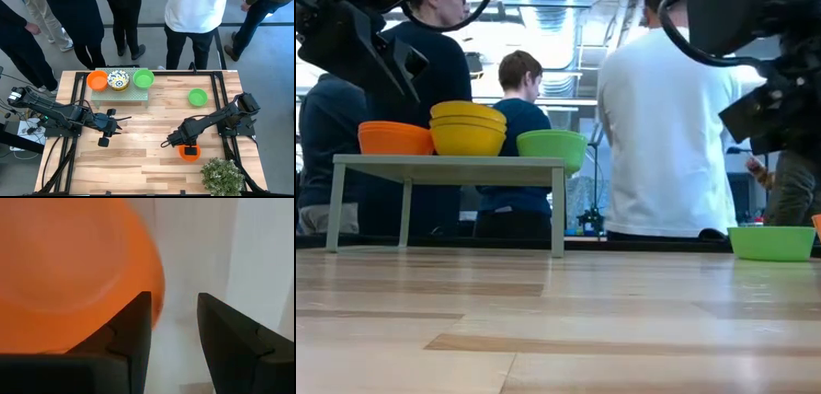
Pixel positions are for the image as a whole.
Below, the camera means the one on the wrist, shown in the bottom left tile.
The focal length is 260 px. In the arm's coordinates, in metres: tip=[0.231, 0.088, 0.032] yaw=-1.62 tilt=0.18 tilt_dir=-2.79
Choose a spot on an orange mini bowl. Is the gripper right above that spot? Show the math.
Orange mini bowl: at (23, 240)
Where the gripper would land: (167, 253)
Offset right in the image ≈ -0.076 m
Offset up in the image ≈ 0.012 m
Image right, in the arm's axes = (cos(yaw), sin(yaw)) = (cos(-1.62), sin(-1.62)) = (-0.049, -0.999)
Image up, in the arm's axes = (-sin(yaw), cos(yaw)) = (0.999, -0.049)
Move = offset right × image right + offset up × image up = -0.076 × (-0.049, -0.999) + 0.012 × (0.999, -0.049) = (0.016, 0.075) m
Goal = tip + move = (0.231, 0.088) + (0.016, 0.075) = (0.247, 0.163) m
Length of the move = √(0.016² + 0.075²) = 0.077 m
Lined up (within 0.02 m)? 0.077 ≥ 0.02, so no
